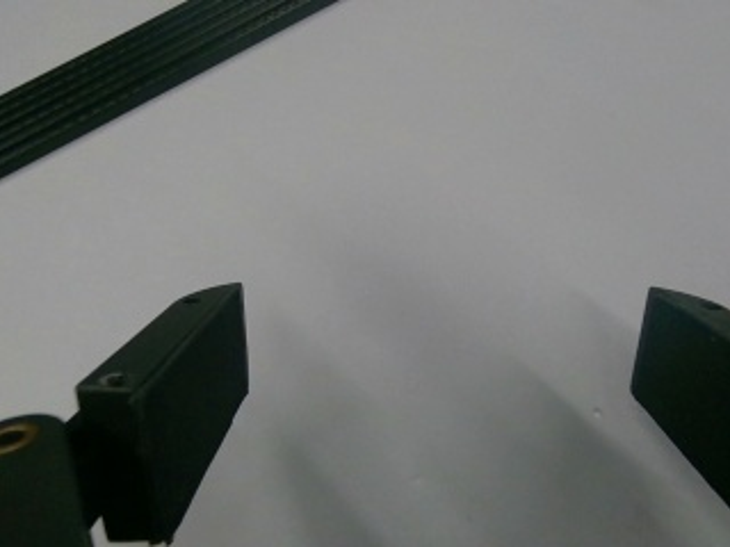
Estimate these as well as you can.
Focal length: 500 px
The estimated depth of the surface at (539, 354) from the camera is 12 cm.
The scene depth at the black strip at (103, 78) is 18 cm.
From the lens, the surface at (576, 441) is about 11 cm away.
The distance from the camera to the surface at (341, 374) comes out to 12 cm.
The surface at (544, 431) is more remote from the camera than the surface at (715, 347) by 4 cm.
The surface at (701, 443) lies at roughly 7 cm from the camera.
